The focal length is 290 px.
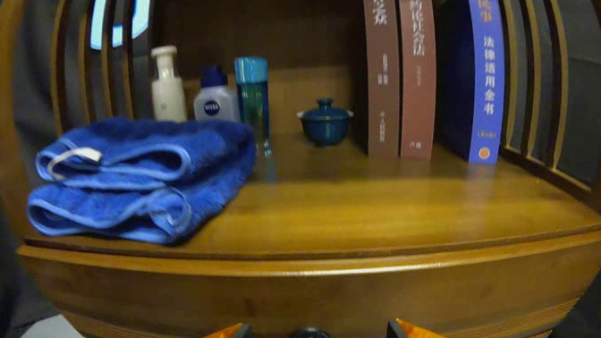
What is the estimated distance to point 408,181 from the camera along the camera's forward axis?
0.826ft

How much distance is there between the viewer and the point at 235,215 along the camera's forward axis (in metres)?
0.209

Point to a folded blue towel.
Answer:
(143, 180)

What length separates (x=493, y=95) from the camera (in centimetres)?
27.1

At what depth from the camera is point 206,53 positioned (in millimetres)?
455

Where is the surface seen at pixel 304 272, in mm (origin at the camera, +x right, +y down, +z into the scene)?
(2, 61, 144)

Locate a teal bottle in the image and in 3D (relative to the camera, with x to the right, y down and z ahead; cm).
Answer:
(252, 99), at (-5.9, -9.9, 35.1)

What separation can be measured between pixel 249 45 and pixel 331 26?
0.138m

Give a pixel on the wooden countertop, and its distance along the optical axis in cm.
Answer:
(385, 214), 19.7 cm

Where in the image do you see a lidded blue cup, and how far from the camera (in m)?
[325,122], 0.359 m

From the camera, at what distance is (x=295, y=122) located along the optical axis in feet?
1.604

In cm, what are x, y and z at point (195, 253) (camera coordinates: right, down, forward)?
(-6.4, 5.6, 16.1)

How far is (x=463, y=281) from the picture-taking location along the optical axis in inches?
5.51

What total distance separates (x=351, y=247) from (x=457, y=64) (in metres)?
0.308

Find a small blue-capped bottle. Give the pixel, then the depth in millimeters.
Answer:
(215,95), 373 millimeters

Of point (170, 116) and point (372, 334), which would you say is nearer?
point (372, 334)

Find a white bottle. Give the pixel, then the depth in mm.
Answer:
[167,84], 350 mm

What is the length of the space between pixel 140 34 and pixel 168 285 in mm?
476

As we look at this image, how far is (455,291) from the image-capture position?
143 millimetres

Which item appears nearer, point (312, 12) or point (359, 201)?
point (359, 201)

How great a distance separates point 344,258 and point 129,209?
0.143 meters

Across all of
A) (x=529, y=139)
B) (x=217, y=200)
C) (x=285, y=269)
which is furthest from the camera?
(x=529, y=139)

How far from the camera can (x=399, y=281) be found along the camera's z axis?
0.463 feet
